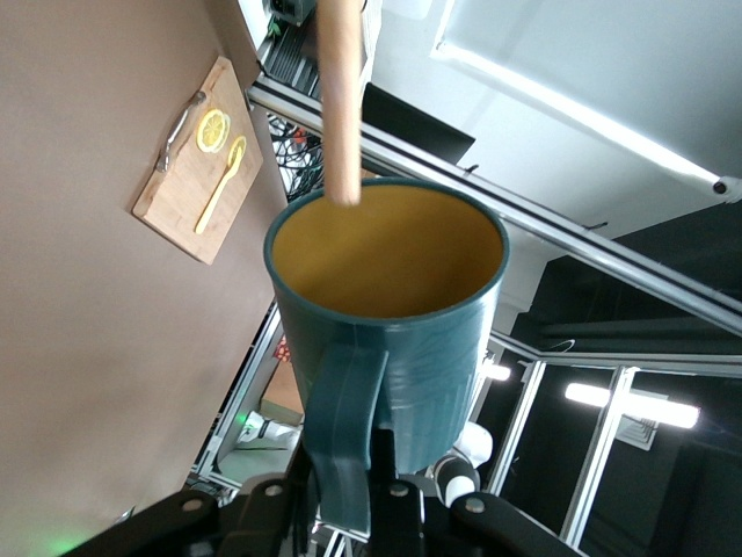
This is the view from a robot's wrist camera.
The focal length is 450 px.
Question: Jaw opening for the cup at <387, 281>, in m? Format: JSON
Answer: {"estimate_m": 0.065}

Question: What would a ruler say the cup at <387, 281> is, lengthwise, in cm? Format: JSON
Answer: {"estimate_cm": 10.9}

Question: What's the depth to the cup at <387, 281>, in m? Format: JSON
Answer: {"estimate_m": 0.194}

